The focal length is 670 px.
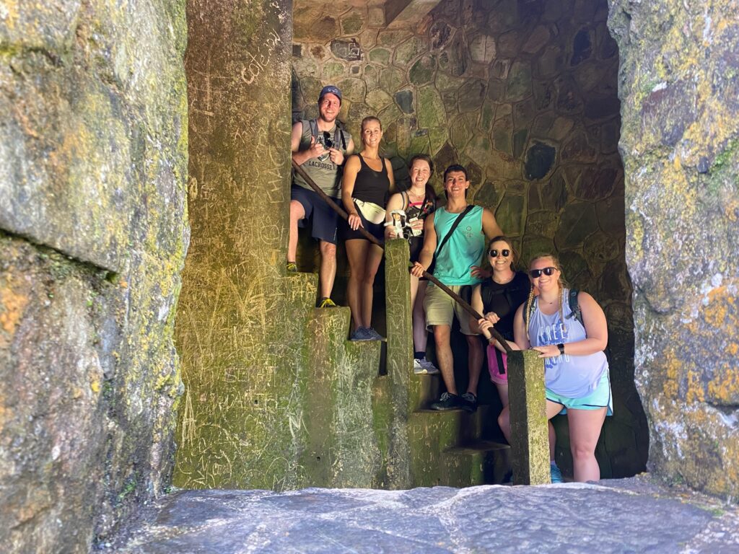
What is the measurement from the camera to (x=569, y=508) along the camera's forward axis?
164cm

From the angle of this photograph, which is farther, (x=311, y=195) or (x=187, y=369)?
(x=311, y=195)

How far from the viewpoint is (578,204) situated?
18.3ft

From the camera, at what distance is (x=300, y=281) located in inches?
156

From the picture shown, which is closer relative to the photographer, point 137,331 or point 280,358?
point 137,331

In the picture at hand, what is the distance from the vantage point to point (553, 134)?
5746mm

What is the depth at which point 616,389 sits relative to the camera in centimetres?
512

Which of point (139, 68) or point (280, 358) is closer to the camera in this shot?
point (139, 68)

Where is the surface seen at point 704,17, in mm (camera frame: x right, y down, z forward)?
(893, -691, 1778)

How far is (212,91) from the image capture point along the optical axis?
3.81 metres

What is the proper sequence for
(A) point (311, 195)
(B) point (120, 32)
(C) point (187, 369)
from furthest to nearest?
(A) point (311, 195)
(C) point (187, 369)
(B) point (120, 32)

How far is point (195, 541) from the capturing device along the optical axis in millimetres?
1417

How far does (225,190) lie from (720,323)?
2809mm

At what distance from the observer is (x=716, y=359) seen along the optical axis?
167 cm

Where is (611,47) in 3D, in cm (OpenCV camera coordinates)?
(200, -190, 552)

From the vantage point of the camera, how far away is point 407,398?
423 centimetres

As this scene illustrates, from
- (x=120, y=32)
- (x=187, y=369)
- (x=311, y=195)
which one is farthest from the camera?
(x=311, y=195)

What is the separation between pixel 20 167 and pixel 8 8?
0.81ft

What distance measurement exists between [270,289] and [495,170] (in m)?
2.76

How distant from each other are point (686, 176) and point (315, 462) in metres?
2.83

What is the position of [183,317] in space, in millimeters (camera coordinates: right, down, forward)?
(-1030, 226, 3699)

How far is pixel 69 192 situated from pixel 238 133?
2.80 metres

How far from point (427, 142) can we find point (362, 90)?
72 cm
